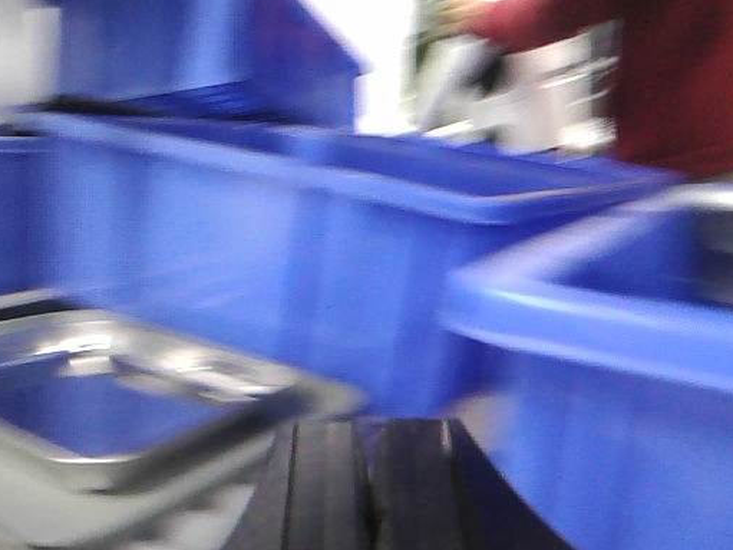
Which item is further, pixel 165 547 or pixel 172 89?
pixel 172 89

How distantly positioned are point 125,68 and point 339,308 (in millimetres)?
525

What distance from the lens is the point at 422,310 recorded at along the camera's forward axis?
1.529 feet

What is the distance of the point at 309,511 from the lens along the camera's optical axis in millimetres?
90

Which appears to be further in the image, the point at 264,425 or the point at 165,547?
the point at 264,425

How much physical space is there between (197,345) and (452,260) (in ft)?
0.79

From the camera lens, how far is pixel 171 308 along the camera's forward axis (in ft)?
2.00

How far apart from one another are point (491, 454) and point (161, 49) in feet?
2.34

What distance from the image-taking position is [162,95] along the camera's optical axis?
85.5cm

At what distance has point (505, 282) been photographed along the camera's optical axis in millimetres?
223

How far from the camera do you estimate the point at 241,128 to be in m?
0.81

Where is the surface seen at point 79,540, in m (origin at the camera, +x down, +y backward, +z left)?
(0.116, -0.311, 0.125)

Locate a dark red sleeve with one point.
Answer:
[703, 55]

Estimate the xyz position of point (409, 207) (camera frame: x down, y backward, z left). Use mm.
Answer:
(-43, -456, -28)

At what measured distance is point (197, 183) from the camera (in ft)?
1.85

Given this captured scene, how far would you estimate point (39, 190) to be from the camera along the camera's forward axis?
0.72 metres

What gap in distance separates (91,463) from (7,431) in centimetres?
6.5

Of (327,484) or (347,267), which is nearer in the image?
(327,484)
